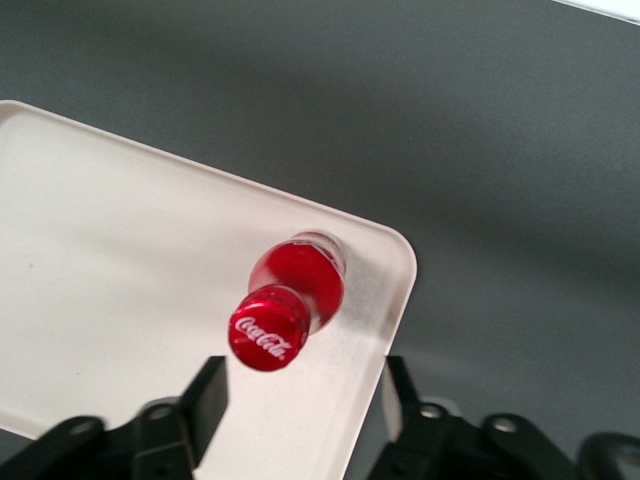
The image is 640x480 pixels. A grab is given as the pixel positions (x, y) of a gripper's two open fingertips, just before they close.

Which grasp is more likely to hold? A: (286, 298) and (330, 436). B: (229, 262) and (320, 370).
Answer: B

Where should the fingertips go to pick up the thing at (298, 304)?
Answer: [[227, 286], [326, 344]]

